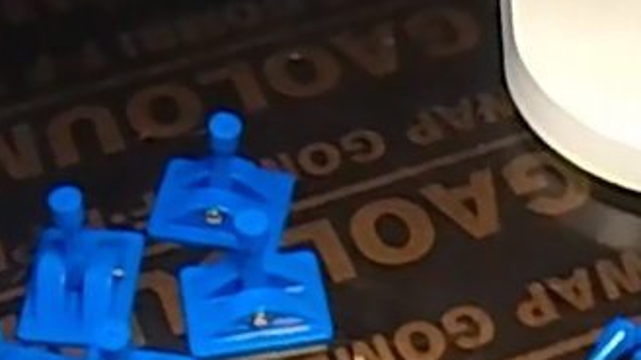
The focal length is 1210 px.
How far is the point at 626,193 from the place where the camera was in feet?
1.368

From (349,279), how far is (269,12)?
0.441 ft

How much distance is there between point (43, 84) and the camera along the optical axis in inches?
17.75

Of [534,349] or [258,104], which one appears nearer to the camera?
[534,349]

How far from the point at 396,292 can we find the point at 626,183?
0.088 metres

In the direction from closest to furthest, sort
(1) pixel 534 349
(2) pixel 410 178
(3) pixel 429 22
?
(1) pixel 534 349 < (2) pixel 410 178 < (3) pixel 429 22

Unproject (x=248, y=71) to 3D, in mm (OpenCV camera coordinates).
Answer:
(-27, -41, 455)

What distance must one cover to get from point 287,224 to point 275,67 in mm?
77

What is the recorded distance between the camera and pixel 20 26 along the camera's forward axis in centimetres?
47.4

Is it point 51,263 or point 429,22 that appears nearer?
point 51,263

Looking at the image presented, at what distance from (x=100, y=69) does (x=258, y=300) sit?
13.3cm

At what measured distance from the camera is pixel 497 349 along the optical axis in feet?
1.230

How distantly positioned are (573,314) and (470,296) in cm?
3.2

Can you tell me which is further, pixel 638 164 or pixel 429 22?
pixel 429 22

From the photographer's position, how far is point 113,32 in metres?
0.471

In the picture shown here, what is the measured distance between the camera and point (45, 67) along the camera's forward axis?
0.456 meters

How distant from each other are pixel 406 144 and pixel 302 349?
94 mm

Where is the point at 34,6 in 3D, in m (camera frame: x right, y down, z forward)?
(-0.115, -0.070, 0.480)

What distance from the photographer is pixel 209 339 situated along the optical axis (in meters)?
0.369

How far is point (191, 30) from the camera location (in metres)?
0.471

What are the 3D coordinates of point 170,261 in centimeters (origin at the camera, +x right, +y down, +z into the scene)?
(-4.9, 2.7, 39.4)

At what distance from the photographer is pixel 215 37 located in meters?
0.468

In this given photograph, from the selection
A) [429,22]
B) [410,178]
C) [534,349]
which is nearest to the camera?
[534,349]
